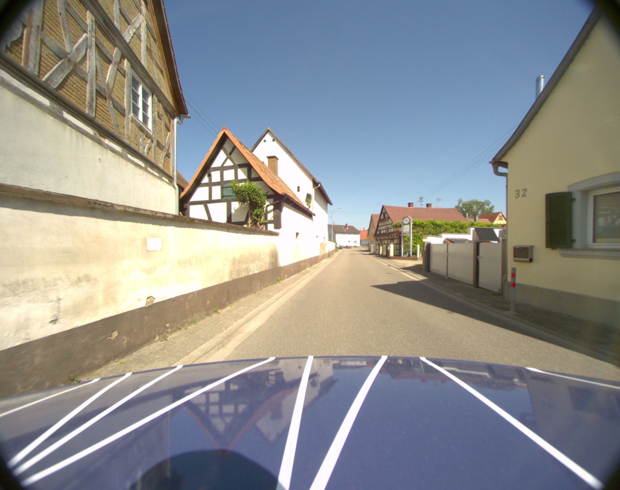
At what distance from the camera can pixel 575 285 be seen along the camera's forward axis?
4.43 meters

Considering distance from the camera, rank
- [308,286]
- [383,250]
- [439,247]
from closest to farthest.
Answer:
[308,286]
[439,247]
[383,250]

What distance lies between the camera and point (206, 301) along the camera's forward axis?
4.35m

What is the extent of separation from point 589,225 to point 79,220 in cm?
833

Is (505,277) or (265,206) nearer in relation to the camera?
(505,277)

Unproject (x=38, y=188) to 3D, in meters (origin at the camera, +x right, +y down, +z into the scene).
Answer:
(-4.08, -0.89, 3.26)

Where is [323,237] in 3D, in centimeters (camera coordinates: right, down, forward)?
(110, -90, 1997)

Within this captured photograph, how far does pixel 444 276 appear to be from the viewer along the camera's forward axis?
963cm

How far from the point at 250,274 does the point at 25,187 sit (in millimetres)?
4264

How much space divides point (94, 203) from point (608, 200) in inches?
391

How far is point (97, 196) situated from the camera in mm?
4361

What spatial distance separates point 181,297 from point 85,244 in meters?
1.63

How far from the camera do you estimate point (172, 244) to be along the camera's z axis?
356cm

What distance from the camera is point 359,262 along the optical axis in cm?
1582

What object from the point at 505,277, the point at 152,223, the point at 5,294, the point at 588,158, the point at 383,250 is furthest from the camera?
the point at 383,250

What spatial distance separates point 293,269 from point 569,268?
8368 mm

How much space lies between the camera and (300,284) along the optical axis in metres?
8.94

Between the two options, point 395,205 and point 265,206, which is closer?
point 265,206

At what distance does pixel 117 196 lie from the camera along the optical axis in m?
4.90

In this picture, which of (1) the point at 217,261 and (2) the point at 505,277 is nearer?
(1) the point at 217,261

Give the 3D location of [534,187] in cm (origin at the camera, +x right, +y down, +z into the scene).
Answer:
(523, -140, 508)

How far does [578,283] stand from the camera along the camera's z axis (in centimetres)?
438

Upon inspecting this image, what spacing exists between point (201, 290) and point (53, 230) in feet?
7.68
